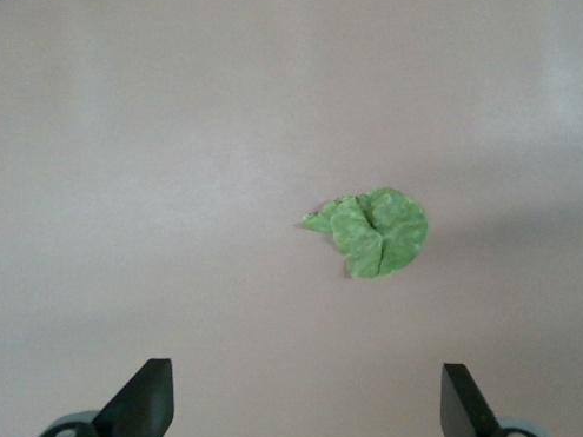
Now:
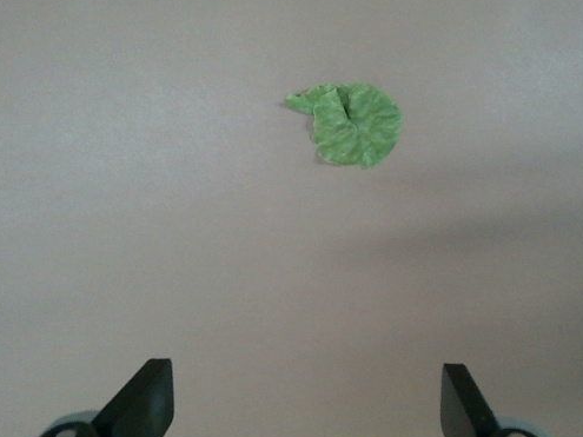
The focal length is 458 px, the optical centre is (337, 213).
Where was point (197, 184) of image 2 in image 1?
[209, 311]
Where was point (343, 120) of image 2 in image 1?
[365, 230]
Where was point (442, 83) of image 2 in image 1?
[477, 183]
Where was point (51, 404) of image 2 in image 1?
out of view
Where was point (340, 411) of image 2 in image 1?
out of view
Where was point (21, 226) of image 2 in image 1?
[25, 365]
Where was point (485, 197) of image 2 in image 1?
[538, 308]
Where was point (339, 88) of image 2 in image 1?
[359, 197]
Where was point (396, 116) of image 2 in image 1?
[427, 223]
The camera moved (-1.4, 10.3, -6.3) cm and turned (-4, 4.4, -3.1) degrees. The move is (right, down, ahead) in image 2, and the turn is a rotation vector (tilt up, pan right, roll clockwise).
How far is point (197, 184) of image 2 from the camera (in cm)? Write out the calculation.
Match in image 1: (209, 311)
Lens distortion: small
With the camera's turn undone = (209, 311) rotated by (4, -4.4, 3.1) degrees = (168, 272)
Shift in y = 272 - 184 = 88 px
Pixels from centre = 272 - 213 = 59 px
Depth = (focal length · move down - pixels from centre · move ahead) / shift = (458 · 10.3 - 59 · (-6.3)) / 88 = (4717.4 - (-371.7)) / 88 = 5089.1 / 88 = 57.8 cm
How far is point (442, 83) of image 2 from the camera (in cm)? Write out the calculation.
Match in image 1: (477, 183)
Lens distortion: small
With the camera's turn undone = (477, 183) rotated by (4, -4.4, 3.1) degrees = (442, 158)
Shift in y = 158 - 83 = 75 px
Pixels from centre = 158 - 213 = -55 px
Depth = (focal length · move down - pixels from centre · move ahead) / shift = (458 · 10.3 - (-55) · (-6.3)) / 75 = (4717.4 - 346.5) / 75 = 4370.9 / 75 = 58.3 cm
